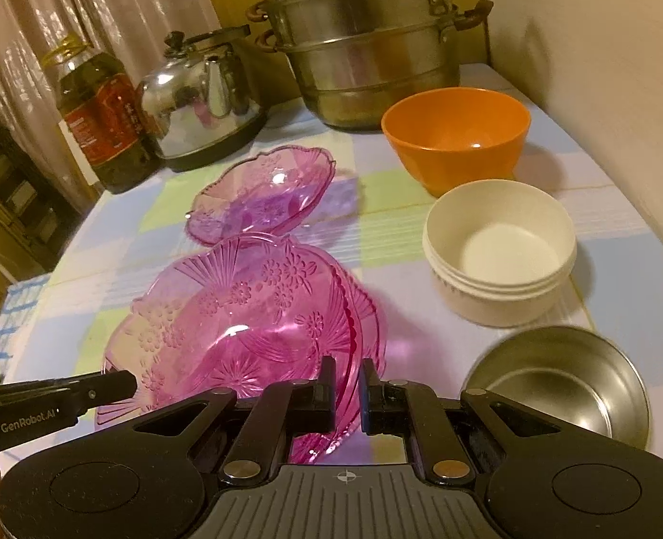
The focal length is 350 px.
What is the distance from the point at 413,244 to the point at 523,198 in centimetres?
10.6

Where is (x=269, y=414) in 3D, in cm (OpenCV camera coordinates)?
(-1.4, 3.3, 7.5)

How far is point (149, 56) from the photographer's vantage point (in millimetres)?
1295

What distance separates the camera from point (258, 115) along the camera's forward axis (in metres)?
0.588

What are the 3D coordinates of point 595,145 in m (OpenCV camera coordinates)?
(0.317, -0.152, 0.321)

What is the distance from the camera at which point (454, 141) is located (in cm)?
37.3

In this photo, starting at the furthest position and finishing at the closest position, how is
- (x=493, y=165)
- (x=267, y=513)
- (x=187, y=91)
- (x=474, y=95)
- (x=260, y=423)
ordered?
1. (x=187, y=91)
2. (x=474, y=95)
3. (x=493, y=165)
4. (x=260, y=423)
5. (x=267, y=513)

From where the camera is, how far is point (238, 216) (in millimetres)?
422

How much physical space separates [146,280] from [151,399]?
25.2 centimetres

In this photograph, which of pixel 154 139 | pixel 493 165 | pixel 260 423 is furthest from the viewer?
pixel 154 139

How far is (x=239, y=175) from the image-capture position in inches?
17.30

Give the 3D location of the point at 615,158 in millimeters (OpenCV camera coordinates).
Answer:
(315, -126, 287)

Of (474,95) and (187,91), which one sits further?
(187,91)

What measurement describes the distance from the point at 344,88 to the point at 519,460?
1.552 ft

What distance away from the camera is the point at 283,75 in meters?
0.631

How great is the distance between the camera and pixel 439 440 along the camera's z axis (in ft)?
0.205

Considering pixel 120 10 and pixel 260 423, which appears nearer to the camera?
pixel 260 423

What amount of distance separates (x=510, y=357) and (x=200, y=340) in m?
0.192

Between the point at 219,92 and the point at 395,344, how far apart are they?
44.8cm

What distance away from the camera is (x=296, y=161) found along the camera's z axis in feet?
1.396

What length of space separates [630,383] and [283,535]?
0.643ft

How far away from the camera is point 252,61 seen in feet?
1.920

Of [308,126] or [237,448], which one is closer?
[237,448]
